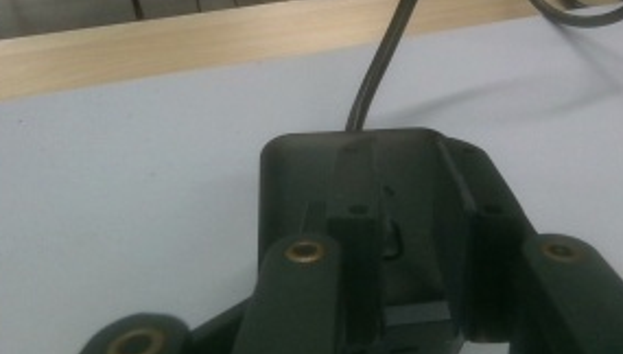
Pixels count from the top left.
The point at [484, 230] is it farther from camera than the point at [112, 132]?
No
Estimate the distance from the camera to the point at [263, 199].
13.2 cm
Please tell me whether the point at [81, 5] or the point at [582, 169] is farther from the camera.
The point at [81, 5]
Along the viewing direction, how far away is the point at [510, 79]?
25.7 cm
Checking: how far is the point at [527, 40] from my camera right now?
28.3 cm
how far between the point at [510, 79] and the point at [263, 199]
18.8 cm
How far is the point at [112, 132] away from the point at [81, 5]?
160.6 cm
